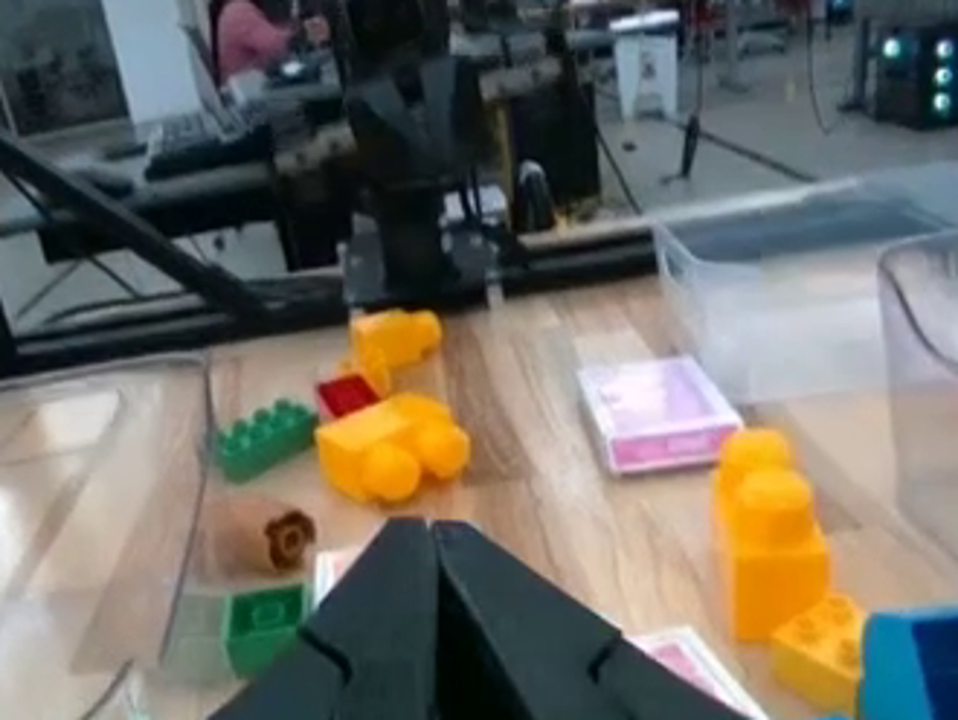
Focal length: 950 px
[request] Which direction, right or left in the image, do you nudge the yellow brick at (817, 643) to move it farther from the green plastic brick at (274, 434)?
[reply] right
[request] If the gripper moved left, as seen from its wrist camera, would that carry it toward the yellow brick at (817, 643)?
[reply] no
[request] Relative to the green plastic brick at (274, 434), is a rightward gripper move in the camera view a move away from or toward it?
[reply] away from
